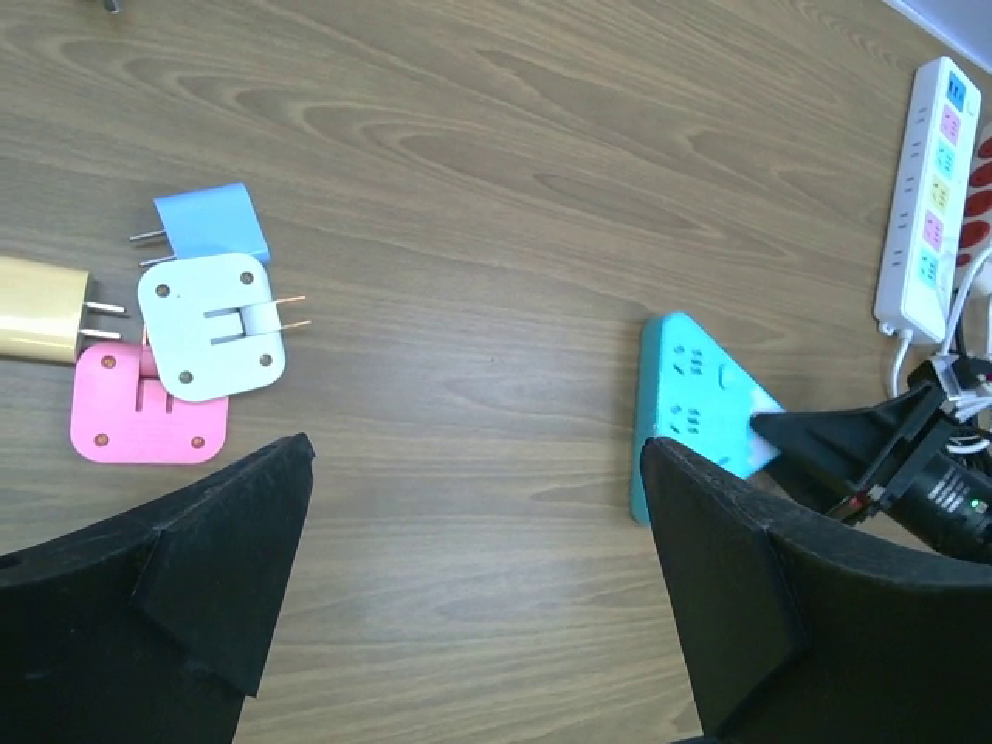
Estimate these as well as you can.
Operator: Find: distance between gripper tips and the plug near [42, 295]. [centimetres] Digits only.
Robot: 22.3
